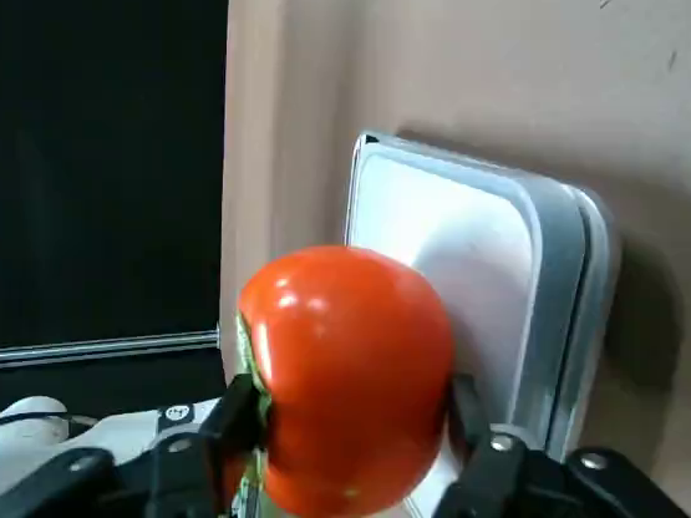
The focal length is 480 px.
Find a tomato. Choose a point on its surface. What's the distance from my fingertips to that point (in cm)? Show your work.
Where the fingertips would meet: at (356, 390), depth: about 15.6 cm
Tomato: at (343, 374), depth: about 12.8 cm
Ahead = object depth - fingertip depth = 12.8 - 15.6 = -2.8 cm
Right of the fingertips: about -0.2 cm
Down from the fingertips: about -1.4 cm
Straight-line distance = sqrt(ahead^2 + right^2 + down^2) = sqrt((-2.8)^2 + (-0.2)^2 + (-1.4)^2) = 3.1 cm
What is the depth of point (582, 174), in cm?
16.1
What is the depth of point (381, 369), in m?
0.131
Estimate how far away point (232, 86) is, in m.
1.079
